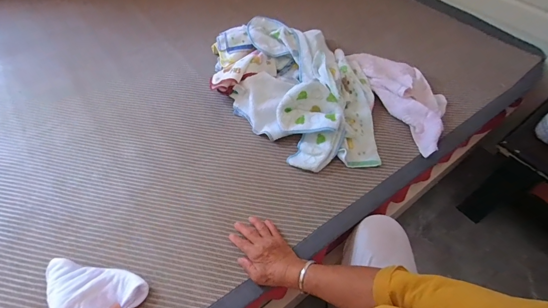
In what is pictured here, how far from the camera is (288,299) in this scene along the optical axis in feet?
2.24

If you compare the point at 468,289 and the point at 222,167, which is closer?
the point at 468,289

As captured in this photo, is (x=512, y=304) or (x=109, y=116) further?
(x=109, y=116)

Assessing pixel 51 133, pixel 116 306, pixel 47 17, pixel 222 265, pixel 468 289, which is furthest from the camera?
pixel 47 17

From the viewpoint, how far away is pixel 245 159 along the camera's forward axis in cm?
76.7

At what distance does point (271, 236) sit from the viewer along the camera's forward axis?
615 millimetres

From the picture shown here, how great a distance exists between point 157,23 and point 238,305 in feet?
3.54

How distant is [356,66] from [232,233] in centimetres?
63.9

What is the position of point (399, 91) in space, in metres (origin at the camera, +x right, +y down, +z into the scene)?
(0.354, -0.177, 0.841)

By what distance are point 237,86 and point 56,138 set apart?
505mm

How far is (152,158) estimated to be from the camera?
767 millimetres

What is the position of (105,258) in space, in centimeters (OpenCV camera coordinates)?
(-33.8, 20.9, 61.2)

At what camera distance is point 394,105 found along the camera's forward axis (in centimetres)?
84.7

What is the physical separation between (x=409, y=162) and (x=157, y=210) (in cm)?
61.9

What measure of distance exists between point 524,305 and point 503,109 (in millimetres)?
1049

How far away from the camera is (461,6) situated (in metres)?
1.16

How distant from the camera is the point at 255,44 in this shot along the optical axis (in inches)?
35.81

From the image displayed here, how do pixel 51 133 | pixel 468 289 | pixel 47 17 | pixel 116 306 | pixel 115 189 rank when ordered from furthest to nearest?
pixel 47 17 → pixel 51 133 → pixel 115 189 → pixel 116 306 → pixel 468 289

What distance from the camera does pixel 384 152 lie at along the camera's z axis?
0.77 m

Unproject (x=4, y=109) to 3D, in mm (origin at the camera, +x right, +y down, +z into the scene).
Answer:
(-777, -130, 876)

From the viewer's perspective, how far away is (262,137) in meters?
0.80

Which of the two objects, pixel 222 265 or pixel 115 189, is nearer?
pixel 222 265

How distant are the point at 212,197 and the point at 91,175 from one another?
0.32 metres
